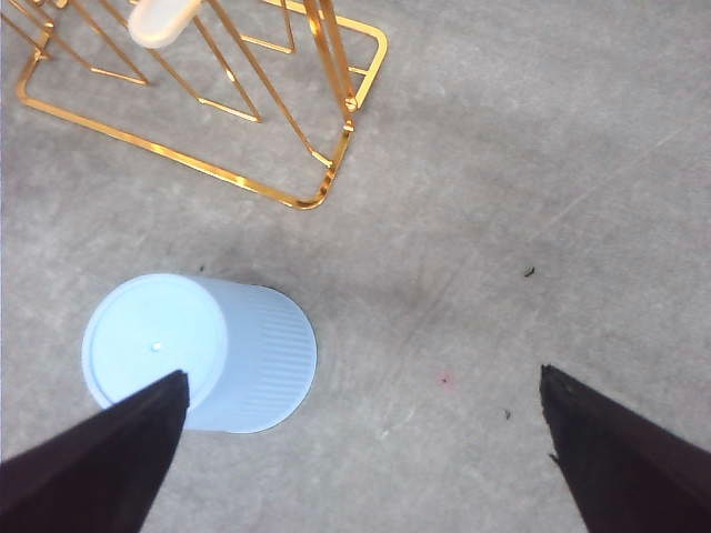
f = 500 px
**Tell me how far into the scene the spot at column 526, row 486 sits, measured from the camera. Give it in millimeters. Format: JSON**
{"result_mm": 266}

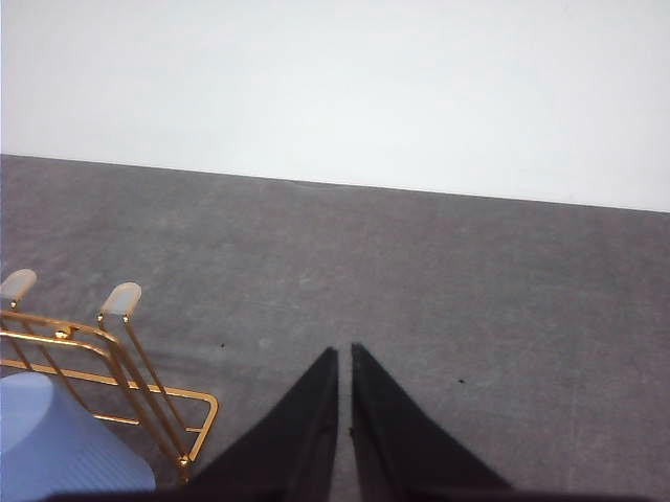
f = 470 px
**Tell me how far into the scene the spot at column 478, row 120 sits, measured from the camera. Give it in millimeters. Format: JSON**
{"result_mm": 575}

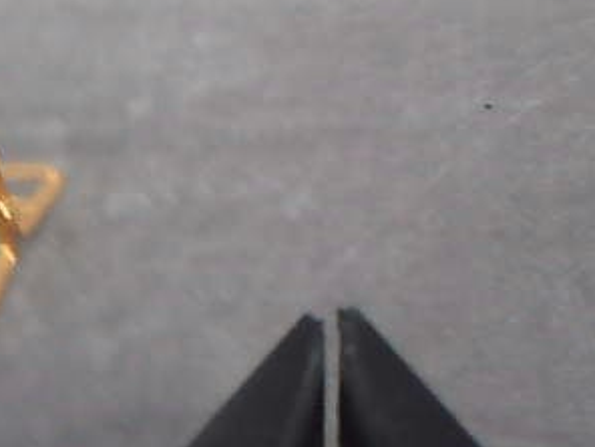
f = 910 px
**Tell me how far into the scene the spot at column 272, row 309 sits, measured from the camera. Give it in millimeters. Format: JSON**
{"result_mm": 347}

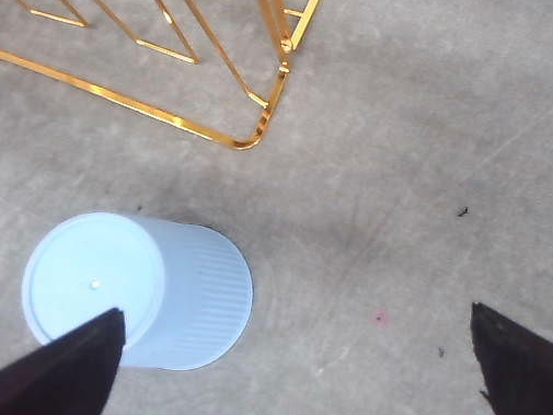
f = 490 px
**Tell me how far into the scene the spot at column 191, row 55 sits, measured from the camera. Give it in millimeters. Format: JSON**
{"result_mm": 309}

